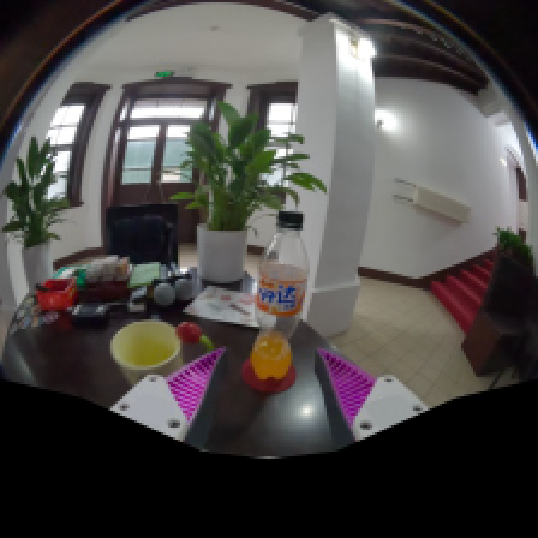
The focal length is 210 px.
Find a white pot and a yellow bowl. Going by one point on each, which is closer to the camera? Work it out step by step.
White pot: at (222, 255), depth ≈ 57.5 cm
Yellow bowl: at (140, 349), depth ≈ 23.2 cm
Comparison: 23.2 < 57.5
Closer to the camera: yellow bowl
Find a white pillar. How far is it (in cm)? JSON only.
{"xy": [335, 97], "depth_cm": 87.3}
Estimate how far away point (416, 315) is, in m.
1.88
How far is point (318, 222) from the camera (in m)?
1.18
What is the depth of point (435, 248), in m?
2.43
